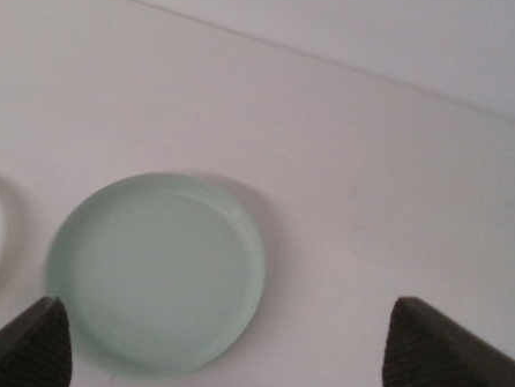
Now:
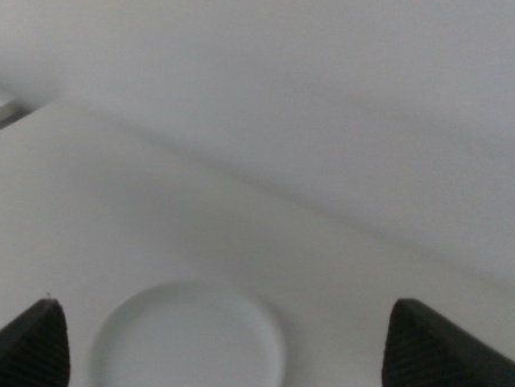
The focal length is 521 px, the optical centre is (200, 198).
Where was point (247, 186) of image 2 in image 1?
[216, 42]
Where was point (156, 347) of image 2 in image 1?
[125, 261]
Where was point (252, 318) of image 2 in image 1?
[231, 212]
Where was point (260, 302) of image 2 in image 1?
[240, 190]
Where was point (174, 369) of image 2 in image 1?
[148, 284]
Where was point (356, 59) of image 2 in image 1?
out of view
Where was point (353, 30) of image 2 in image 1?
out of view
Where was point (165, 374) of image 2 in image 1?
[138, 292]
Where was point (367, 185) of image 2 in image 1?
[362, 25]
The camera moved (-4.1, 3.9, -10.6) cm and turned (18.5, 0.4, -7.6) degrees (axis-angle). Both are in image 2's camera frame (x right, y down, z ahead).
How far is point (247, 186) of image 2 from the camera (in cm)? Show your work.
In image 1: (216, 42)
Lens distortion: small
Corrected for the turn = (216, 42) rotated by (-18.5, -0.4, 7.6) degrees = (220, 217)
Disparity in y = 217 − 186 = 31 px
Pixels from centre = 217 − 198 = 19 px
Depth = (focal length × move down − pixels from centre × move ahead) / disparity = (521 × 3.9 − 19 × (-10.6)) / 31 = (2031.9 − (-201.4)) / 31 = 2233.3 / 31 = 72.0 cm
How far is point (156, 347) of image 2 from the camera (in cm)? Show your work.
In image 1: (125, 261)
Lens distortion: small
Corrected for the turn = (125, 261) rotated by (-18.5, -0.4, 7.6) degrees = (94, 433)
Disparity in y = 433 − 347 = 86 px
Pixels from centre = 433 − 198 = 235 px
Depth = (focal length × move down − pixels from centre × move ahead) / disparity = (521 × 3.9 − 235 × (-10.6)) / 86 = (2031.9 − (-2491)) / 86 = 4522.9 / 86 = 52.6 cm
